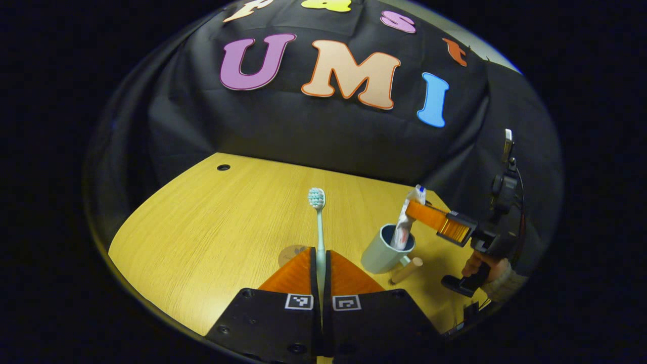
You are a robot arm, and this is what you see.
<question>delta depth pixel (386, 100) vs pixel (388, 282), in inches?</question>
<answer>8.5</answer>
<question>delta depth pixel (325, 111) vs pixel (232, 240), in inches?</question>
<answer>8.7</answer>
<question>delta depth pixel (295, 93) vs pixel (307, 244), in inches?</question>
<answer>5.1</answer>
<question>Estimate the true distance between pixel (386, 100) and pixel (307, 244). In inches, please.</question>
<answer>23.7</answer>
<question>How far away from the viewer does pixel (309, 139) sit, in inches?</question>
<answer>23.6</answer>
